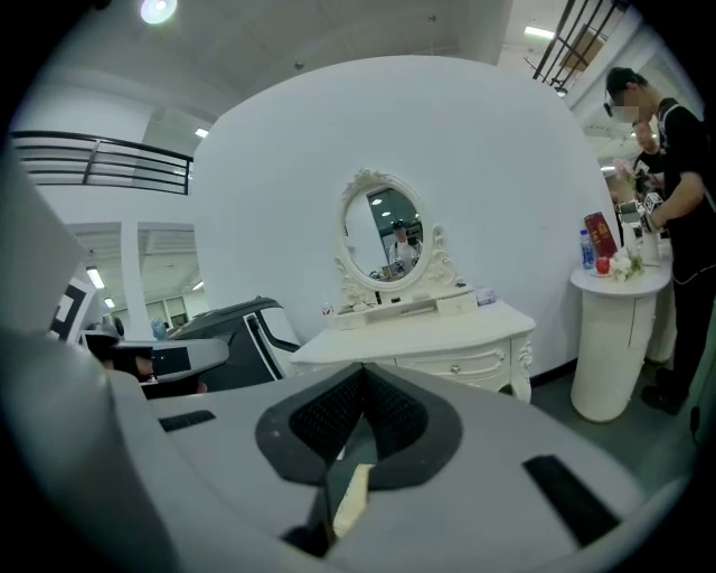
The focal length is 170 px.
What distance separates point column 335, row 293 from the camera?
approx. 101.8 cm
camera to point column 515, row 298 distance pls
approx. 71.6 cm
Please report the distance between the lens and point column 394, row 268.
approx. 94.0 cm
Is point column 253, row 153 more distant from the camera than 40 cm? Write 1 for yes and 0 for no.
1
